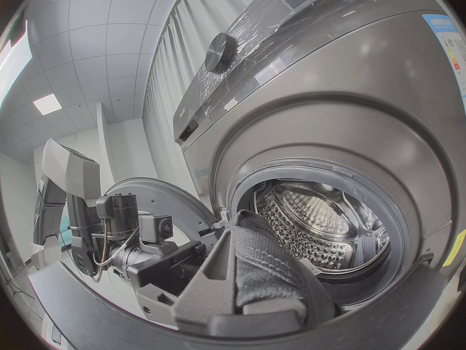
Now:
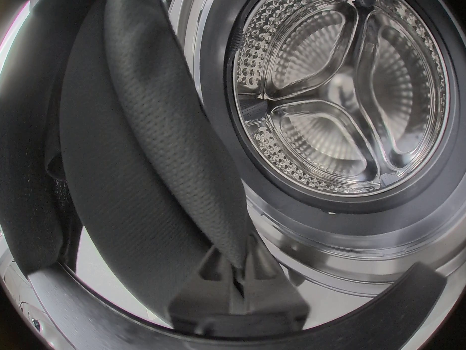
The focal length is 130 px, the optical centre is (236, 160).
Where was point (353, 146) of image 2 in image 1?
[338, 218]
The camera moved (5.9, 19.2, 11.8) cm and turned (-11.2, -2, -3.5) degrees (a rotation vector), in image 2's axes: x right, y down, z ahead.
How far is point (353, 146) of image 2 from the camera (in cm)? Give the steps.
Same point in image 1: (338, 218)
Lens distortion: too large to triangulate
Depth: about 27.4 cm
